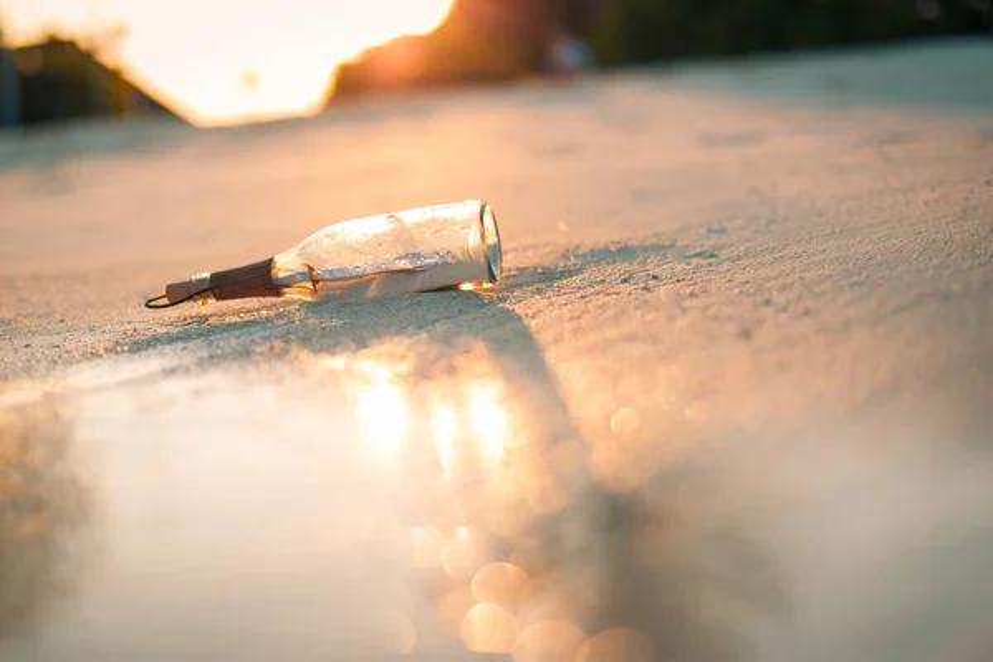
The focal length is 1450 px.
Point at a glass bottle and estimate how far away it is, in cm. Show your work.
Location: (364, 260)
Edge pixels: (146, 303), (497, 237)
Size in the image = √((497 - 146)² + (303 - 237)²) = 357 px
Actual size ≈ 21.0 cm
Depth = focal length · actual size / size in the image = 1450 · 21.0 / 357 = 85.3 cm
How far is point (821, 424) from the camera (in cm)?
65.1
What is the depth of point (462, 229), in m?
0.844
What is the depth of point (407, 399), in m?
0.707
